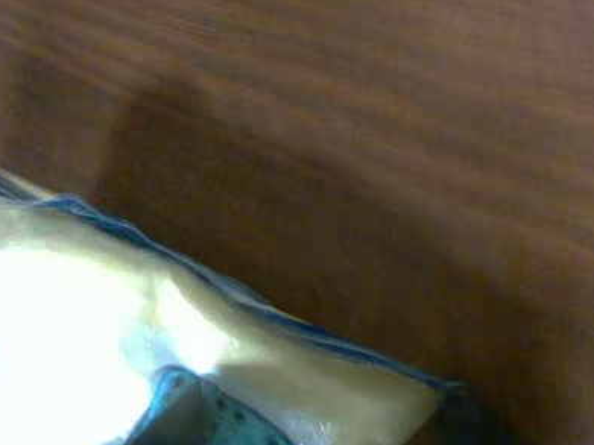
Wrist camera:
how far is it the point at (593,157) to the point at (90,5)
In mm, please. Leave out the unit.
150

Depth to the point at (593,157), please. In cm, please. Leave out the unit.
9.3

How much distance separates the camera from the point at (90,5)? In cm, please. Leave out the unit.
15.8

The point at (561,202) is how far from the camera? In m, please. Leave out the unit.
0.094

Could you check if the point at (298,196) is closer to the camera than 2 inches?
no

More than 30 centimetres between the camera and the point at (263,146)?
no

